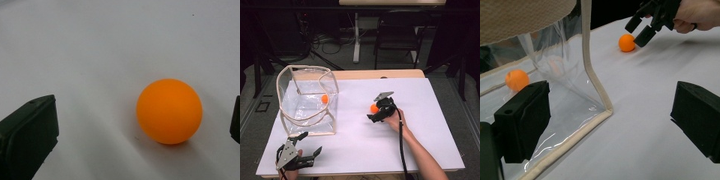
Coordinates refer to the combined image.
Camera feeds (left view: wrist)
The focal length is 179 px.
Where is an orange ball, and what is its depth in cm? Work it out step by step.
Location: (168, 111)
Edge pixels: (145, 87), (192, 134)
Apparent size = √((192 - 145)² + (134 - 87)²) = 66 px
Real size ≈ 3.8 cm
Distance from the camera = focal length × real size / apparent size = 179 × 3.8 / 66 = 10.3 cm
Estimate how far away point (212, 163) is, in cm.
11.4
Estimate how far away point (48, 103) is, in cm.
7.6
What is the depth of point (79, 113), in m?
0.127
